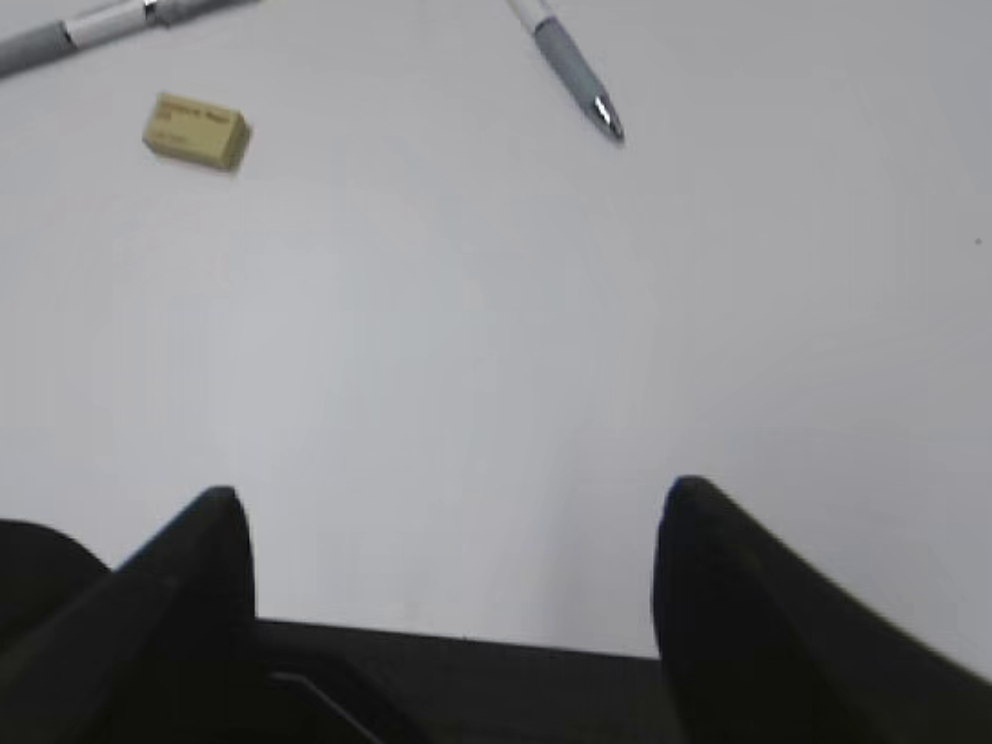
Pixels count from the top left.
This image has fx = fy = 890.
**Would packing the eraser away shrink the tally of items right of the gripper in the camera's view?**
no

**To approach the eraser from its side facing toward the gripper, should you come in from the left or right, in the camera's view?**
right

